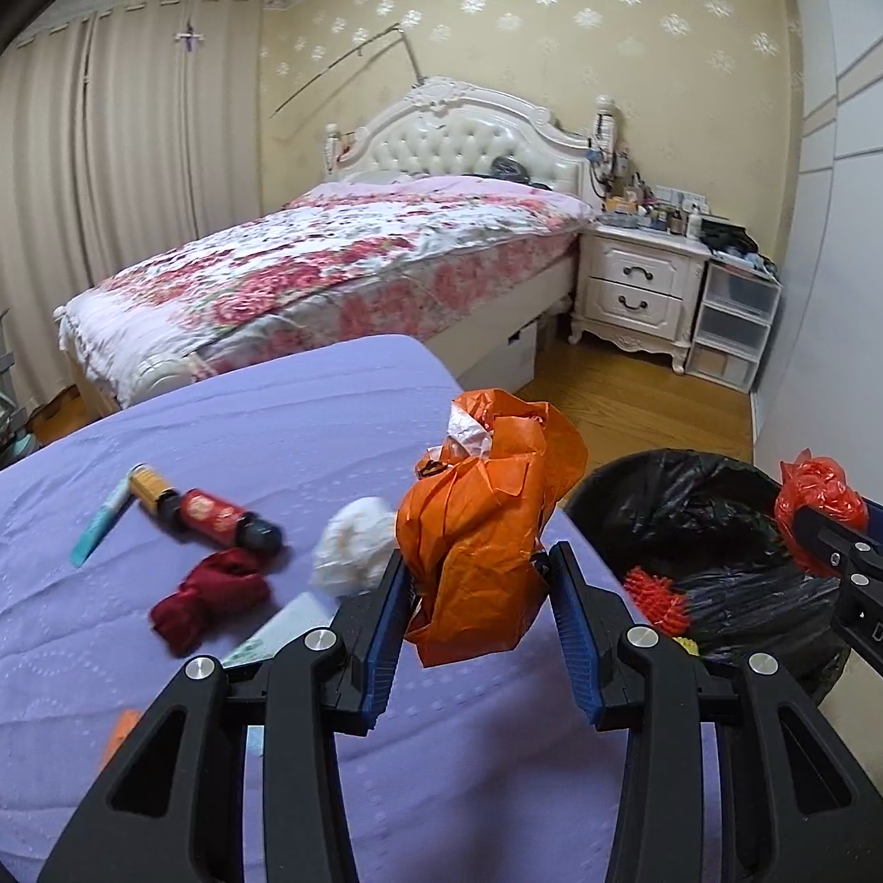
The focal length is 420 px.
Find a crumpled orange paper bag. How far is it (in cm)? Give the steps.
Location: (488, 524)
Opposite edges: (399, 507), (537, 551)
Apparent size = sqrt((537 - 399)^2 + (551 - 507)^2) = 145 px
Physical size: about 3.7 cm
Depth = focal length * physical size / apparent size = 420 * 3.7 / 145 = 10.7 cm
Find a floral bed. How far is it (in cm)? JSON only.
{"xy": [339, 272], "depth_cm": 66.8}
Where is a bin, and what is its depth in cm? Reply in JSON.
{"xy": [685, 490], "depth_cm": 36.3}
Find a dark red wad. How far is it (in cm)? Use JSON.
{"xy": [210, 602], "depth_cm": 14.9}
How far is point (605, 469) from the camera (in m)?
0.357
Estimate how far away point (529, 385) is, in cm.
153.6
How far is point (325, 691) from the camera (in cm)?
6.5
